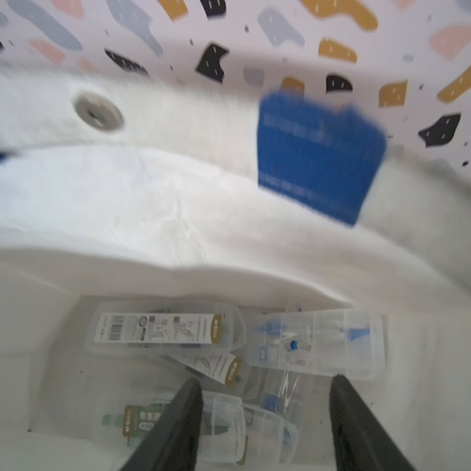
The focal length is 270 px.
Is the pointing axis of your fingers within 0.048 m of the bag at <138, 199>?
No
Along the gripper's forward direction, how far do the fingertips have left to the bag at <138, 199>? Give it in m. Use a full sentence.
The approach depth from the fingertips to the bag at <138, 199> is about 0.067 m.
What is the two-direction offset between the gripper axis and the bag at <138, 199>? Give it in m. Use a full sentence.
To center the bag at <138, 199> on the tool axis, the gripper moves 0.066 m to the left and 0.043 m up.
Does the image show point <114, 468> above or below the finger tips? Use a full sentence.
In the image, point <114, 468> is below the finger tips.
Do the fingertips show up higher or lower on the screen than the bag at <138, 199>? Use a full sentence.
In the picture, the fingertips appear lower than the bag at <138, 199>.
